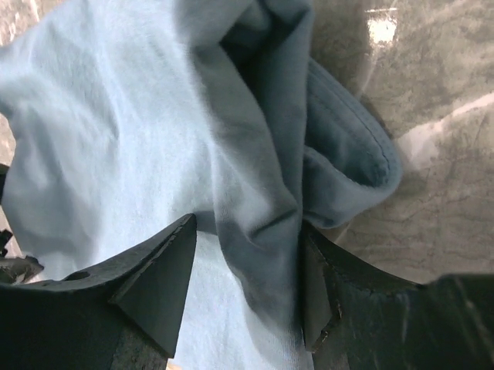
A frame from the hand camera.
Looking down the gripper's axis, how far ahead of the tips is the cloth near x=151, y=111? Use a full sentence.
Looking down the gripper's axis, the fingertips are behind the cloth by 4 cm.

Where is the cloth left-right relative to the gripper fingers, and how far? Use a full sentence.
Measured sideways from the fingers, the position of the cloth is 4 cm to the left.

